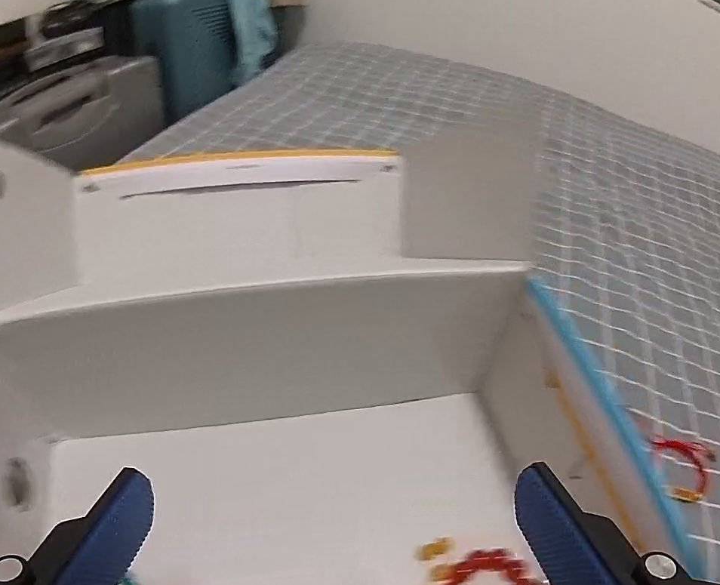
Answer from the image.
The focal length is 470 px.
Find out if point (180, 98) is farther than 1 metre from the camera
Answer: No.
